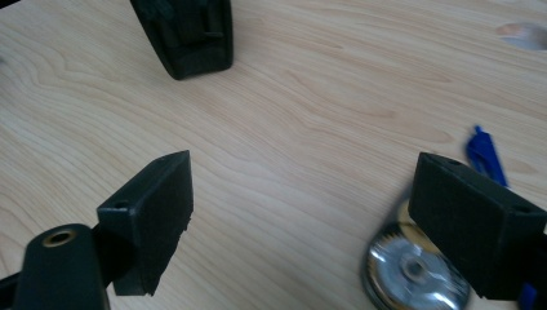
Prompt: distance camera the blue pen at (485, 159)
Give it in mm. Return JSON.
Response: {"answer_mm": 174}

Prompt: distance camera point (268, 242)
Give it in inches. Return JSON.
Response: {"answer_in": 6.3}

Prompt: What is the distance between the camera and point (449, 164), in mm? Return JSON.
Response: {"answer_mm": 83}

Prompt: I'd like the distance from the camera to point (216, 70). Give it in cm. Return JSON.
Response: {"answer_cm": 25.4}

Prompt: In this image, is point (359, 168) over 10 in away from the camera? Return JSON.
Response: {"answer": false}

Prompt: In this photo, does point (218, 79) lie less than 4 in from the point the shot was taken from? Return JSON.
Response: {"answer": false}

